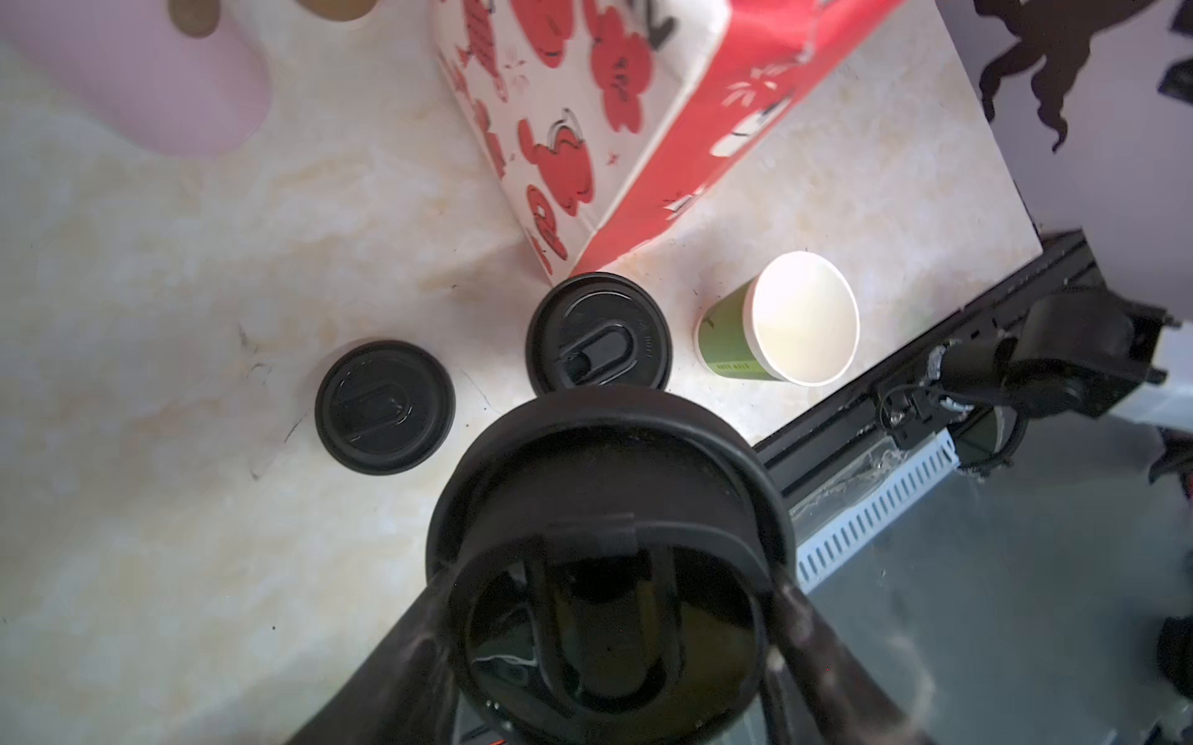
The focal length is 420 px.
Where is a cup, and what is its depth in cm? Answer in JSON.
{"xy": [780, 329], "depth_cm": 28.5}
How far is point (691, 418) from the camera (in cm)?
8.9
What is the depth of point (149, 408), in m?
0.274
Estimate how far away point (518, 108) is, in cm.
23.6
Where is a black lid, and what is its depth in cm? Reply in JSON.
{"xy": [387, 394], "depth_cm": 28.3}
